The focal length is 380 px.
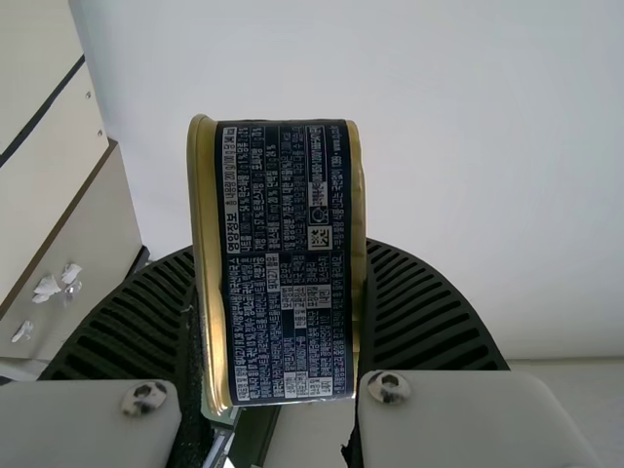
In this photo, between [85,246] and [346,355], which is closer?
[346,355]

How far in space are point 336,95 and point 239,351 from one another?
2.048 ft

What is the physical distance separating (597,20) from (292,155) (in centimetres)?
58.1

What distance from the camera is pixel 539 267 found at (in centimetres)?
100.6

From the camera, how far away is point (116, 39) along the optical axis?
675mm

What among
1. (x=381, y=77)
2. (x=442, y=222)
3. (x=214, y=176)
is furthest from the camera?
(x=442, y=222)

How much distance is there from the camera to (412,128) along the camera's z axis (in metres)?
0.686

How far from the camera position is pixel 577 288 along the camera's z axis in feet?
3.449

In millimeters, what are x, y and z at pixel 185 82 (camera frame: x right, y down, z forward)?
(-243, -279, 726)

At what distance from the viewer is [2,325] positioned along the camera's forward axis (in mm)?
781

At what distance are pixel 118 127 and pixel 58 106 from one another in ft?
0.663

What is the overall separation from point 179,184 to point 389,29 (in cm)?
73.8

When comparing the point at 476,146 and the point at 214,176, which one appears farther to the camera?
the point at 476,146

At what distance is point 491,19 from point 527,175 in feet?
1.107

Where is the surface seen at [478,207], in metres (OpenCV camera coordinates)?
(0.367, -0.046, 0.838)

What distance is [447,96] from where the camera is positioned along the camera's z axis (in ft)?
2.021

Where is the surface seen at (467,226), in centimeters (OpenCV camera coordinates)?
(37.3, -0.3, 91.1)

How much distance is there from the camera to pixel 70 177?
838 mm

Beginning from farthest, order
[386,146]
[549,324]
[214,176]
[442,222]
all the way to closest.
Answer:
[549,324] → [442,222] → [386,146] → [214,176]

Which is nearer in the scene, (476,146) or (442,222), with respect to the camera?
(476,146)

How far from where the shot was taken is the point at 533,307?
1241mm

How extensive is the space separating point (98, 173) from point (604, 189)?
1.122 meters

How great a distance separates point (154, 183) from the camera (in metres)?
1.092
